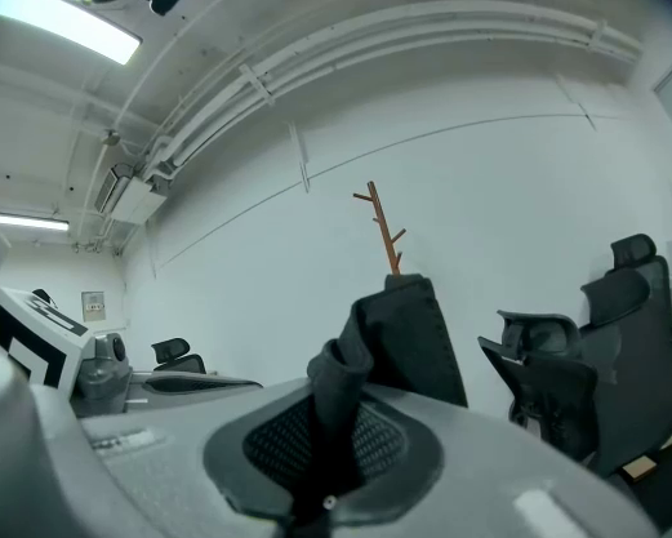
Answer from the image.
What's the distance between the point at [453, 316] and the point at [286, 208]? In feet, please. 4.3
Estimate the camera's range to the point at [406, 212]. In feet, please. 3.6
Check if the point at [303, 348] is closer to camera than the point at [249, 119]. yes
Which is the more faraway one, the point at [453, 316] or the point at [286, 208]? point at [286, 208]
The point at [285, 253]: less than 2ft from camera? no
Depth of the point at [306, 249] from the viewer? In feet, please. 4.3
